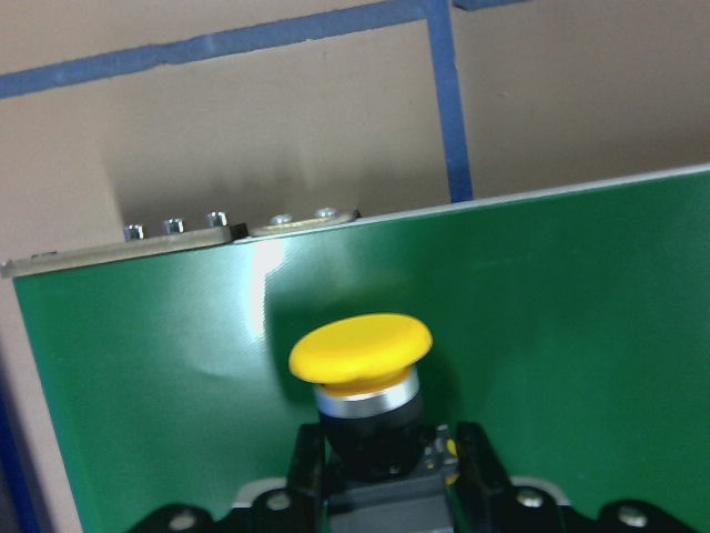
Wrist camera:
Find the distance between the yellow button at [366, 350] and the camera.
It's roughly 13.7 centimetres from the lens.
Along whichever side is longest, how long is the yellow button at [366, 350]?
It comes to about 4.1 centimetres.
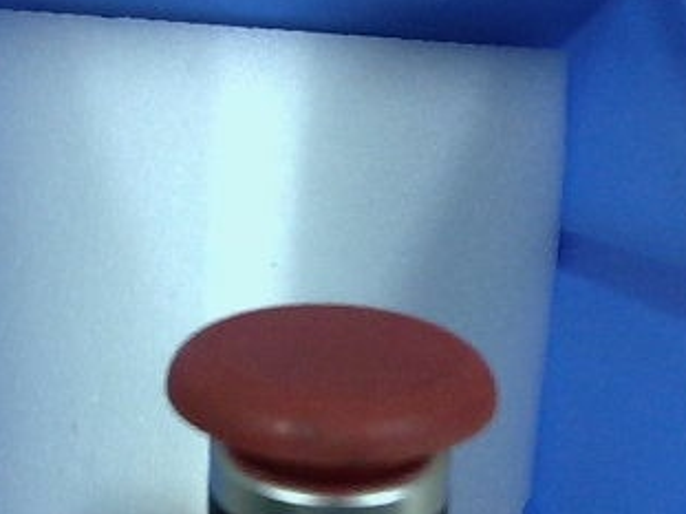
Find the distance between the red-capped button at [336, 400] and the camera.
It's roughly 11.9 centimetres from the lens.
